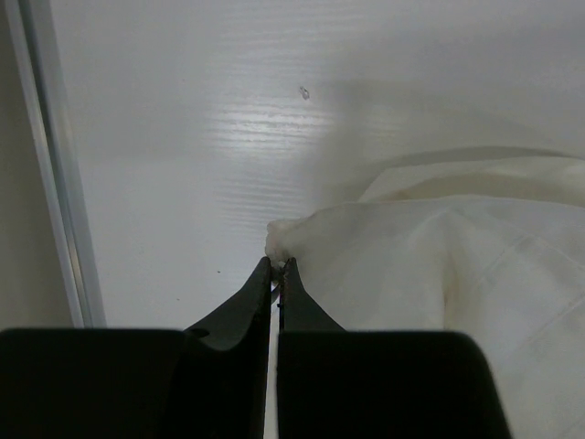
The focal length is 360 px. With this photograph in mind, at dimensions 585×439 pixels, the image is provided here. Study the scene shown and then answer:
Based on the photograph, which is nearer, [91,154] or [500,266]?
[500,266]

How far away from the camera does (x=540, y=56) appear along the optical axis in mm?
190

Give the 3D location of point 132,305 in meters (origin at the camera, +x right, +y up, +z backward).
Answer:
(-0.121, -0.062, -0.270)

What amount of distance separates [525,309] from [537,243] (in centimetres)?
4.2

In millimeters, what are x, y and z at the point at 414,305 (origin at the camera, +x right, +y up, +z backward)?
(76, -52, -223)

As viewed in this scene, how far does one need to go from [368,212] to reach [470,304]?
0.085 meters

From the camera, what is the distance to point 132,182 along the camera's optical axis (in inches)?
9.49

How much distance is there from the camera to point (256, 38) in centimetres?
20.6

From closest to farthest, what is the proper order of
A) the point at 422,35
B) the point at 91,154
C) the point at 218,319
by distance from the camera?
the point at 218,319 → the point at 422,35 → the point at 91,154

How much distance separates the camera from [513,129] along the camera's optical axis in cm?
20.2

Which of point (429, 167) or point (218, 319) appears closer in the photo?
point (218, 319)

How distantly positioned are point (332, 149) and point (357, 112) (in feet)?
0.086

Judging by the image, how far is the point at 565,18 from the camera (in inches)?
7.25

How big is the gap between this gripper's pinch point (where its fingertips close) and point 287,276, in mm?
30

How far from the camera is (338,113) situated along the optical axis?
8.34 inches

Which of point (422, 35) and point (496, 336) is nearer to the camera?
point (422, 35)

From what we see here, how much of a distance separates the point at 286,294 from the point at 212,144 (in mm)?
151

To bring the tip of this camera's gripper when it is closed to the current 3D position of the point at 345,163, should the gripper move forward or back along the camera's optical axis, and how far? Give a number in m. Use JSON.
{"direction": "forward", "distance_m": 0.070}

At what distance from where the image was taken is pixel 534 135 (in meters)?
0.201

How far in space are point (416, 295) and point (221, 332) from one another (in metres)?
0.175

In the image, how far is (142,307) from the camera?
0.883 ft

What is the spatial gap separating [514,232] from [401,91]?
106 mm

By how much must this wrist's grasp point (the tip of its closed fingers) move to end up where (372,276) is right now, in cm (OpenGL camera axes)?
(5.5, -1.6, -7.1)

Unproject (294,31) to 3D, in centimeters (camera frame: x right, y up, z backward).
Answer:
(0.1, 10.8, -20.2)

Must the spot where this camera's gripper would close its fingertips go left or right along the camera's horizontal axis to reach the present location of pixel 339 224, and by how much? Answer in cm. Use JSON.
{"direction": "right", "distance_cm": 3.5}

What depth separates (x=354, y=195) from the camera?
0.735 ft

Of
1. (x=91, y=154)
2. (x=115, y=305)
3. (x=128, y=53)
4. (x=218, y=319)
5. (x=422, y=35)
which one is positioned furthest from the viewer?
(x=115, y=305)
